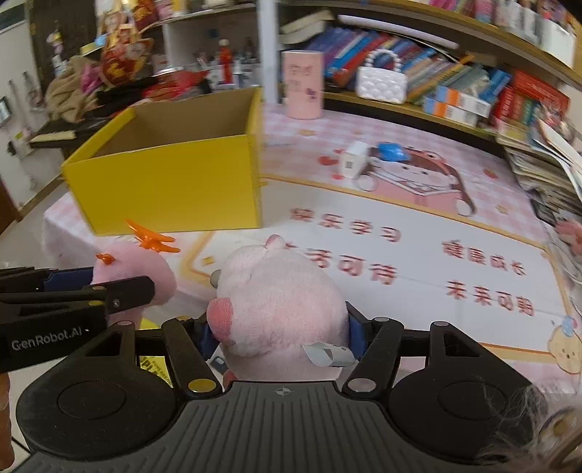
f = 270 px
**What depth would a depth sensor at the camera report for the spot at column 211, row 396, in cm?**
5.4

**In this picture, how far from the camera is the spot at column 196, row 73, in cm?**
71.8

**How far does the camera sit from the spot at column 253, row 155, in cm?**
25.4

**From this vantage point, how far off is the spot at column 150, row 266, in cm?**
17.3

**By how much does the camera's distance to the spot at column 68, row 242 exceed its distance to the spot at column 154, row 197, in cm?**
7.7

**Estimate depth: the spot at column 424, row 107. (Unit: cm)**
55.9

